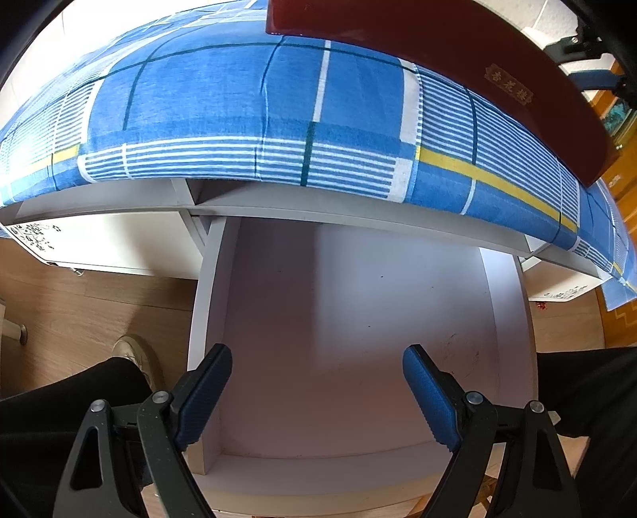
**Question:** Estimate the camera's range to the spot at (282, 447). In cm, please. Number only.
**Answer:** 22.4

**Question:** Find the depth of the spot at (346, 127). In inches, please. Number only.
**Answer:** 2.9

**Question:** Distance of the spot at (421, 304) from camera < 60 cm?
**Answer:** Yes

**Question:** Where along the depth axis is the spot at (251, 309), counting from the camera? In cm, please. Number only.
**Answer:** 28.2

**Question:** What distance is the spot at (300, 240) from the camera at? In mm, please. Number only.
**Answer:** 329

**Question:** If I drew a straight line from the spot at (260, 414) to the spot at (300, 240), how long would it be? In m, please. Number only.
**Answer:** 0.225

